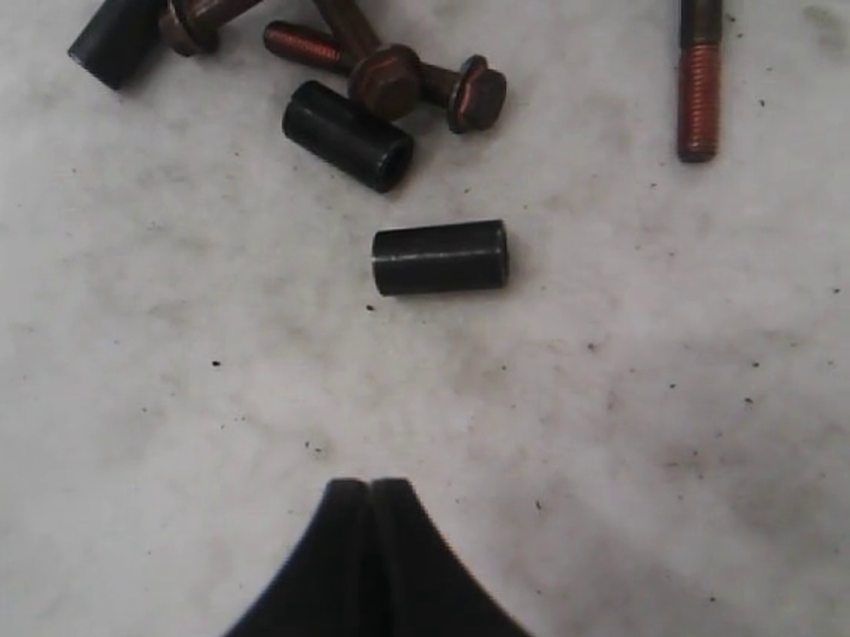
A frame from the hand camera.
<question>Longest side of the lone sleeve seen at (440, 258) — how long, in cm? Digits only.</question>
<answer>3.5</answer>
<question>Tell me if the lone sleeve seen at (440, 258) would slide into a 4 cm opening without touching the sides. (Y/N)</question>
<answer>Y</answer>
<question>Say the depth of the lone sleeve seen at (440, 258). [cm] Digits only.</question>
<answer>18.8</answer>
